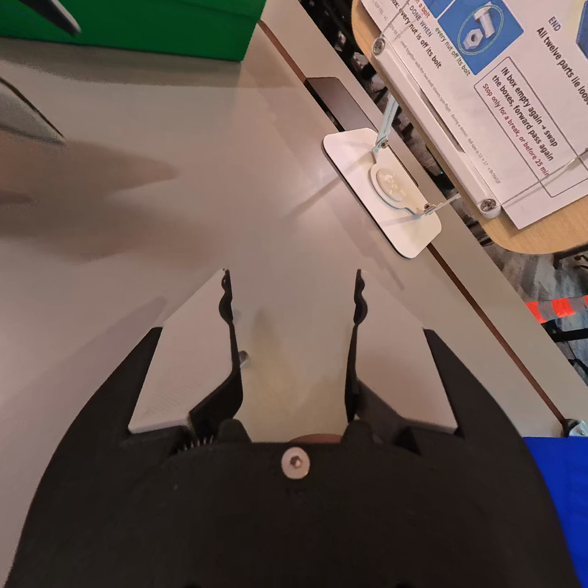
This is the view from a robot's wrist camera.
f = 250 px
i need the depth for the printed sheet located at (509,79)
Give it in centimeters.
About 21.6 cm from the camera.
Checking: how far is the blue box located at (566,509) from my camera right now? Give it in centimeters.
It's roughly 25.6 cm from the lens.
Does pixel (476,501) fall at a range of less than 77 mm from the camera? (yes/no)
yes
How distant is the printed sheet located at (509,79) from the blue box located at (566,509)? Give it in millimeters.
roughly 424 mm
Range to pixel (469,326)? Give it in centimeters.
It's roughly 38.4 cm from the lens.
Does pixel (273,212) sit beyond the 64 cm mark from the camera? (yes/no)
no
